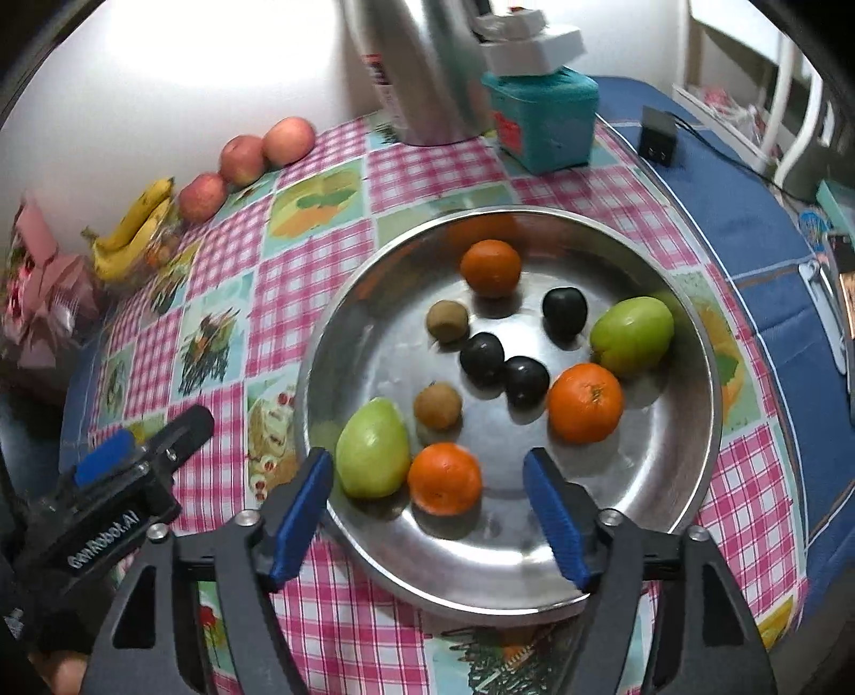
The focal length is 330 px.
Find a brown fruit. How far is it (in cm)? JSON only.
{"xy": [437, 406], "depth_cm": 17.0}
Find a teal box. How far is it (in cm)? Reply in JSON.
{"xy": [544, 114], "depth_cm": 17.9}
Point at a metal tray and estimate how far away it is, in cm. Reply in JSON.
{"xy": [485, 568], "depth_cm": 14.4}
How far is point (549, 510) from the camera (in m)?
0.087
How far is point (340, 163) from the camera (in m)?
0.318
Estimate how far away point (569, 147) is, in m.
0.211
